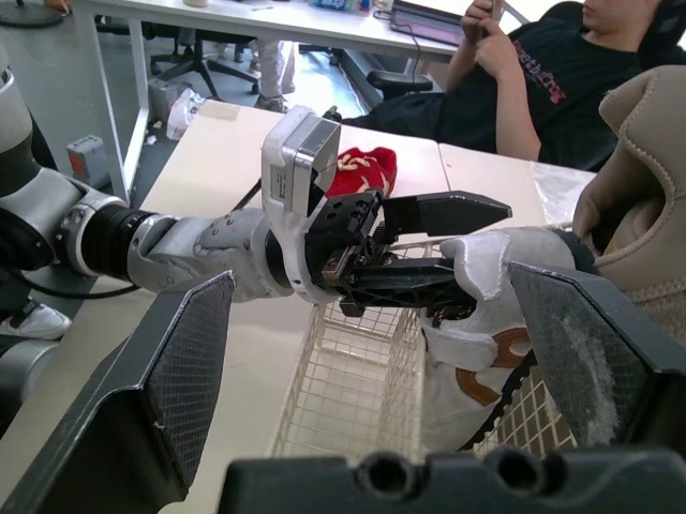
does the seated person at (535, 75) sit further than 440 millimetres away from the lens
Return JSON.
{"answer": true}

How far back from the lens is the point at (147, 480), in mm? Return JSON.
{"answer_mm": 65}

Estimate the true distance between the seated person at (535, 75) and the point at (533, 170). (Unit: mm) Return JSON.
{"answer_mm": 367}

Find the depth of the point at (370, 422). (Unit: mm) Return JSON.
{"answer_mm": 336}

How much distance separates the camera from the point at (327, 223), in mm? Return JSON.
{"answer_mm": 226}

